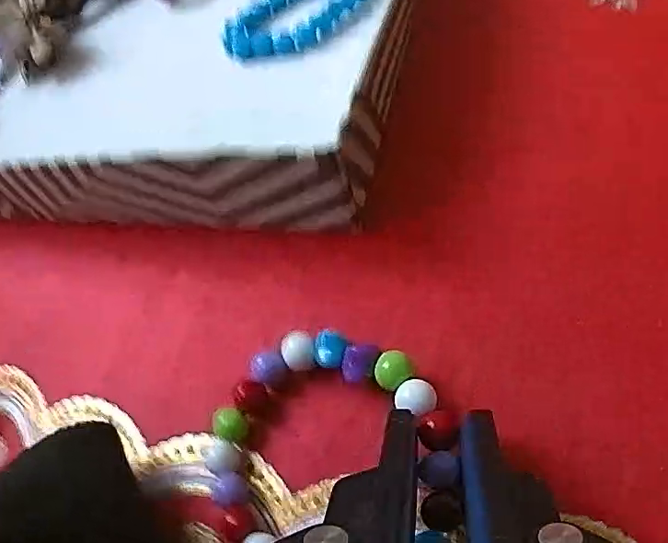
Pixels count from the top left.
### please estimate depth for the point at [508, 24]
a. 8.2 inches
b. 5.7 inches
a. 8.2 inches

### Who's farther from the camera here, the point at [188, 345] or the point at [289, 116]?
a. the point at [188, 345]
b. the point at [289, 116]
b. the point at [289, 116]

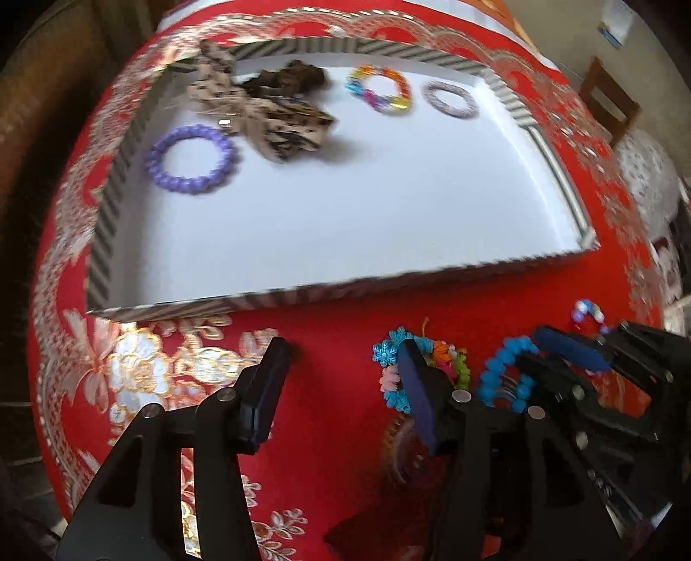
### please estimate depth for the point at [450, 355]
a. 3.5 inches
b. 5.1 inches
b. 5.1 inches

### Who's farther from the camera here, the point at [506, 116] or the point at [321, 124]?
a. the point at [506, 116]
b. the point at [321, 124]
a. the point at [506, 116]

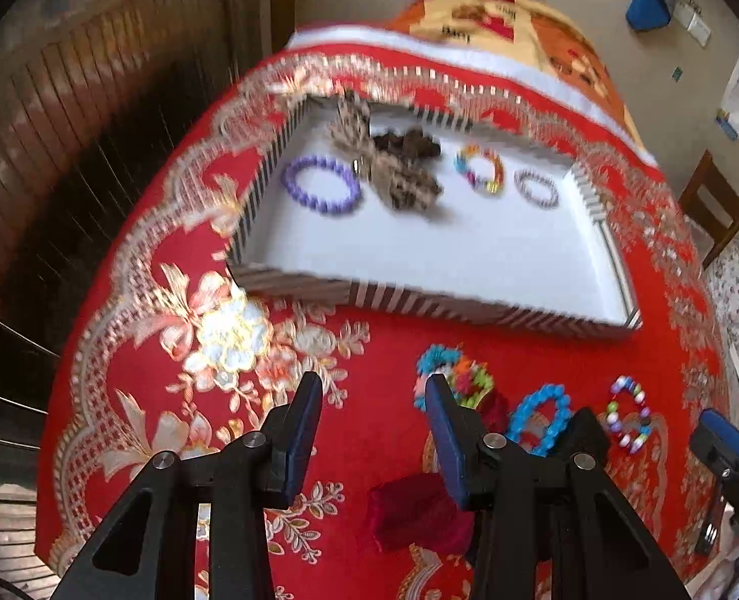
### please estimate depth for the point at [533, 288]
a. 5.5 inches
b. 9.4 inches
b. 9.4 inches

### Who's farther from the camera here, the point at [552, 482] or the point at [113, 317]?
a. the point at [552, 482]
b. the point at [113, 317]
b. the point at [113, 317]

